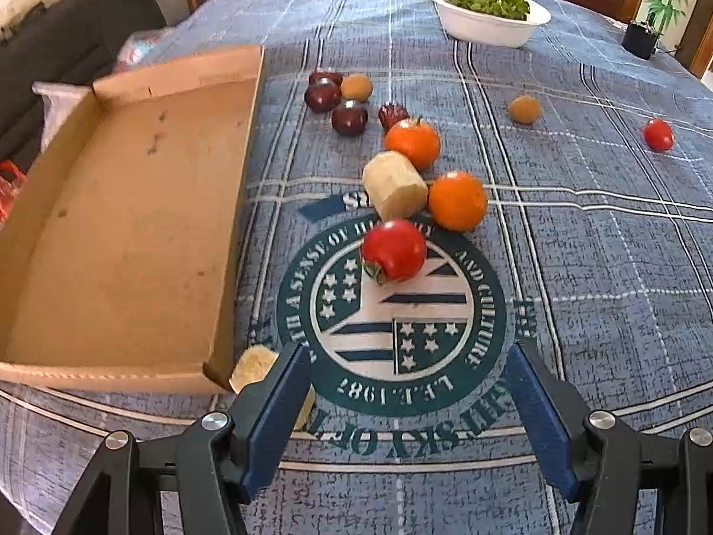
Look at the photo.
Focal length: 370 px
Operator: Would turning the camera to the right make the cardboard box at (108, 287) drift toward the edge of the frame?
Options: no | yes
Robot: yes
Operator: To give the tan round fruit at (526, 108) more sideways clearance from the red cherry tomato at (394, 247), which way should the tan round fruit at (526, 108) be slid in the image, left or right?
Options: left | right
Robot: right
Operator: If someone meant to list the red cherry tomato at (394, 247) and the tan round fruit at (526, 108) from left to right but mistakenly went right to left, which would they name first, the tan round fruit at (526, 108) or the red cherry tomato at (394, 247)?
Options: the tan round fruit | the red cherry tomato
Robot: the tan round fruit
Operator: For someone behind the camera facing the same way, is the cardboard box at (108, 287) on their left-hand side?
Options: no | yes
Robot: yes
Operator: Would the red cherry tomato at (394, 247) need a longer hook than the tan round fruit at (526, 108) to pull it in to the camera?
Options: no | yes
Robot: no
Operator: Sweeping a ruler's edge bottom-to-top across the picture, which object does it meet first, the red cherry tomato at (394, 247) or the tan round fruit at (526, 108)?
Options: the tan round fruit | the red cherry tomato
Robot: the red cherry tomato
